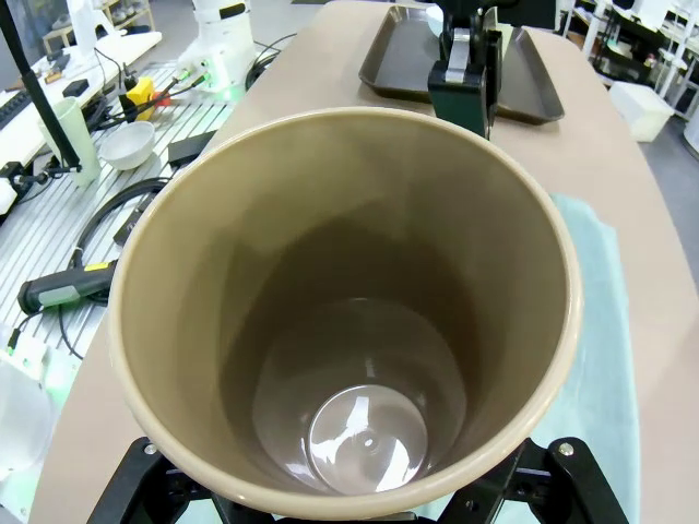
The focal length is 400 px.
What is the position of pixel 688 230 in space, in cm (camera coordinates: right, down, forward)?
(174.5, -21.5, 154.3)

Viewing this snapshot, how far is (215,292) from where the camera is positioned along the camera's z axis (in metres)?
0.120

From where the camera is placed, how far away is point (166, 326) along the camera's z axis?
9.6 cm

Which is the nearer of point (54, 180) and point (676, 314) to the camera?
point (676, 314)

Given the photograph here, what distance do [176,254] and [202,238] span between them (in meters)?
0.011

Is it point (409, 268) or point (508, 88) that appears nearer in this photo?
point (409, 268)

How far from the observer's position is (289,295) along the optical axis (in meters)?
0.150

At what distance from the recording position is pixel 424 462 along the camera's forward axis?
14.1 cm

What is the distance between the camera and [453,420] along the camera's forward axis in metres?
0.139

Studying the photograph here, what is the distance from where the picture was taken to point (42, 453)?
13.21 inches

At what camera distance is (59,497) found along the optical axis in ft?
0.690

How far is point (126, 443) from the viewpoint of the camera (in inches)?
9.62

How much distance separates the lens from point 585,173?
42.0 centimetres

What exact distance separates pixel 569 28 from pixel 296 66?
3.174 m

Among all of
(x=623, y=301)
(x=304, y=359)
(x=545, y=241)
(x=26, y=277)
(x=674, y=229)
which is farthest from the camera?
(x=26, y=277)

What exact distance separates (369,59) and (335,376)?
1.637ft

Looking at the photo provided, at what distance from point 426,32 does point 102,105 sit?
679 millimetres

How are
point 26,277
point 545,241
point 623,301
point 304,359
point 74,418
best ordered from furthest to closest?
point 26,277, point 623,301, point 74,418, point 304,359, point 545,241

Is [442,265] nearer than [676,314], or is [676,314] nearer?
[442,265]

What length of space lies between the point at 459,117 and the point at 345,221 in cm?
9.3

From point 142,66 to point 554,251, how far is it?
3.827ft

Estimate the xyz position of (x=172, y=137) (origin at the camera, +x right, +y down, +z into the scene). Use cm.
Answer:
(-36.0, -26.5, 69.1)

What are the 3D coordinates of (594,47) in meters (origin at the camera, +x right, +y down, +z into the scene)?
(1.717, -1.612, 2.151)
